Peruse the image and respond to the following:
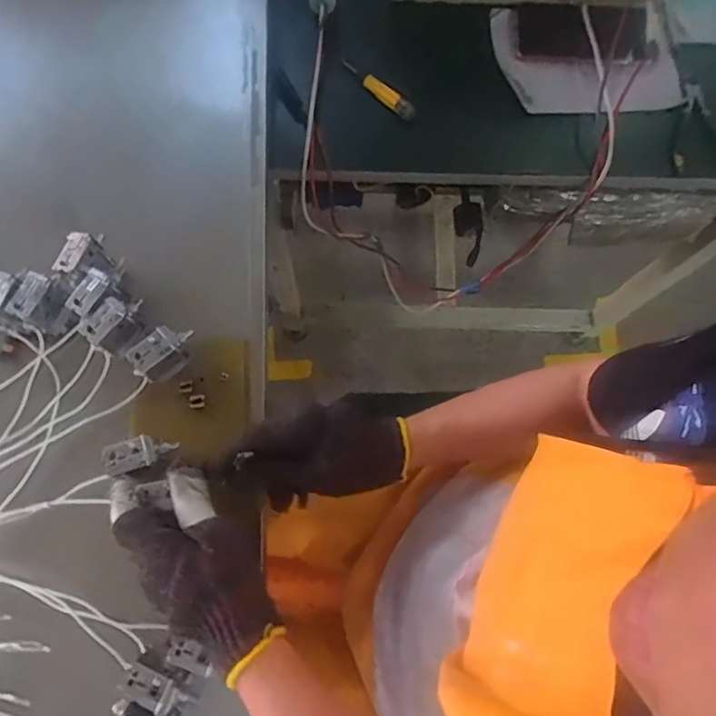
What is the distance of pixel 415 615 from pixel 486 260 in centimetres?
126.8

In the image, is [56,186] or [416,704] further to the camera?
[56,186]

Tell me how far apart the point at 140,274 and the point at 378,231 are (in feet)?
2.764

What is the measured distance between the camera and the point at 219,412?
0.491m

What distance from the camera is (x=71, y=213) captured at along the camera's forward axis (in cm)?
60.7

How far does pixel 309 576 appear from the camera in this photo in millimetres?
644

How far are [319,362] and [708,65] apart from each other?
946mm

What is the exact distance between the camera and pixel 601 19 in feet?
2.375

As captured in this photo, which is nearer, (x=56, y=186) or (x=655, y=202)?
(x=56, y=186)

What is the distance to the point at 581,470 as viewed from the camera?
0.289 m

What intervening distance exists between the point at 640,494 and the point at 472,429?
19.6 cm

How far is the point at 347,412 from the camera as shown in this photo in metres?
0.434

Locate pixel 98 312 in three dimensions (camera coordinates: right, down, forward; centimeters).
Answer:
(-21.4, -3.8, 45.1)

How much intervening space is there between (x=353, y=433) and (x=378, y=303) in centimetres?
83.9

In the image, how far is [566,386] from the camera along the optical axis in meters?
0.441

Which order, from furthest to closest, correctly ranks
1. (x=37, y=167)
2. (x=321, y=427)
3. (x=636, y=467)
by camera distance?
(x=37, y=167) > (x=321, y=427) > (x=636, y=467)

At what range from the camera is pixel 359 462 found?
0.428 m

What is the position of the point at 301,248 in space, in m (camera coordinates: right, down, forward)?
(-0.119, -0.229, 1.144)

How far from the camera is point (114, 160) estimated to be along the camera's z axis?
1.961 feet

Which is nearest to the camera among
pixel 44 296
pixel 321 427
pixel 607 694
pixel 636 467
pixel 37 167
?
pixel 607 694

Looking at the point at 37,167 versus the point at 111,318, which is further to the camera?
the point at 37,167

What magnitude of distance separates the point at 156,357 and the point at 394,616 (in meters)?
0.291

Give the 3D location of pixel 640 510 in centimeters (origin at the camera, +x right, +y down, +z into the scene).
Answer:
(12.8, 6.9, 24.9)
